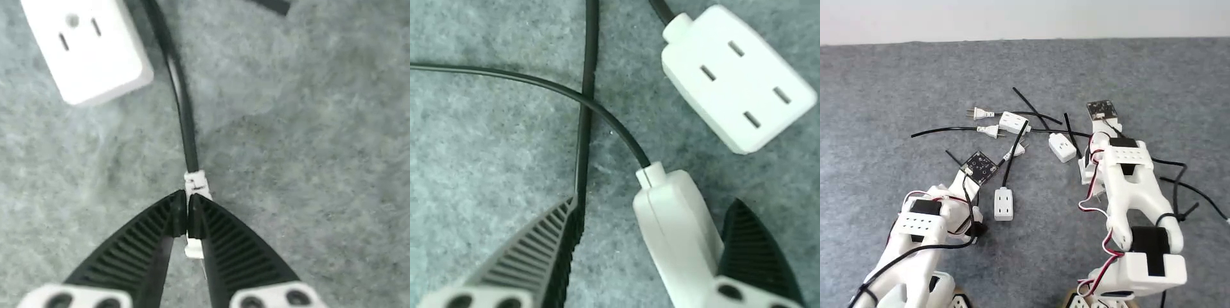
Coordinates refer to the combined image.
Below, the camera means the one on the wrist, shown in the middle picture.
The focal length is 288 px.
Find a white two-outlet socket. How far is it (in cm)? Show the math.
Pixel: (736, 78)
Opposite edges: (677, 15), (782, 131)
Span in pixels = sqrt((782 - 677)^2 + (131 - 15)^2) = 156 px
Actual span ≈ 5.6 cm
Depth = focal length * actual span / span in pixels = 288 * 5.6 / 156 = 10.3 cm
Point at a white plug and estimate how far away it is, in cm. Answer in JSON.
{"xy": [672, 231], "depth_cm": 10.1}
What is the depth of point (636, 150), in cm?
11.0
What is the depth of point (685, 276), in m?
0.10
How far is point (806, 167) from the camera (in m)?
0.12
